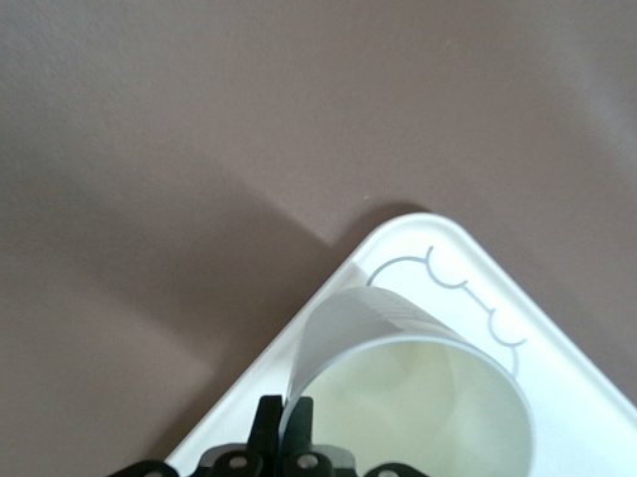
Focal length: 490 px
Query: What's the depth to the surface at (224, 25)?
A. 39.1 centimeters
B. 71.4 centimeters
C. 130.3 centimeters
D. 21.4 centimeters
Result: D. 21.4 centimeters
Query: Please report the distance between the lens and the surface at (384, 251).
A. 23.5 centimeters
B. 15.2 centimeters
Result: A. 23.5 centimeters
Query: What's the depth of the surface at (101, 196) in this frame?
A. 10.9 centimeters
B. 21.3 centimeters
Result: B. 21.3 centimeters
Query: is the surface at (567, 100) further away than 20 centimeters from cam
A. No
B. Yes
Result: B. Yes
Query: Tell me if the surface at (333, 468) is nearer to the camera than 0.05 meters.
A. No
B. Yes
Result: A. No
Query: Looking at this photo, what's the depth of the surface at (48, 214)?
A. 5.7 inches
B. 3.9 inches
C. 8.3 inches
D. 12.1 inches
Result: C. 8.3 inches
